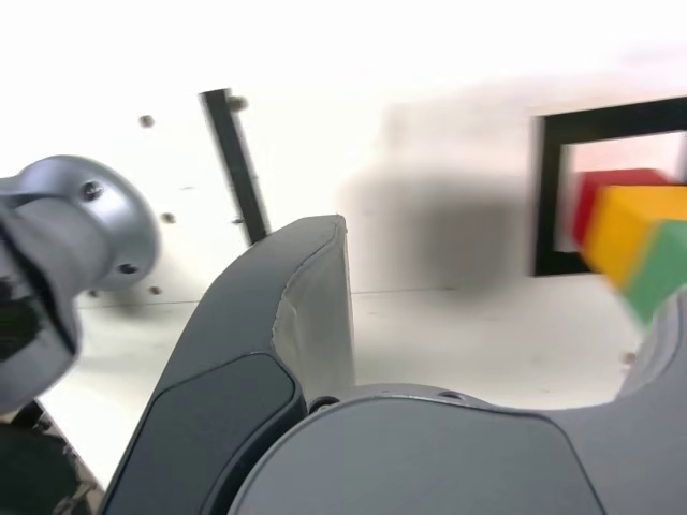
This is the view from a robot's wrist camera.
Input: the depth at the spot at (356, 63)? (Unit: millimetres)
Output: 230 mm
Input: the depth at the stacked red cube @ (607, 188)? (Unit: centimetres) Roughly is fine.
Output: 21 cm
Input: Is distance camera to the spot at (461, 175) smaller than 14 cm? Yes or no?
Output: no
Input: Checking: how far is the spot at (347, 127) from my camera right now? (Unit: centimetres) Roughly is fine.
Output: 25 cm
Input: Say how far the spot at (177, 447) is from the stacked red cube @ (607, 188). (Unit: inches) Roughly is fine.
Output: 9 in
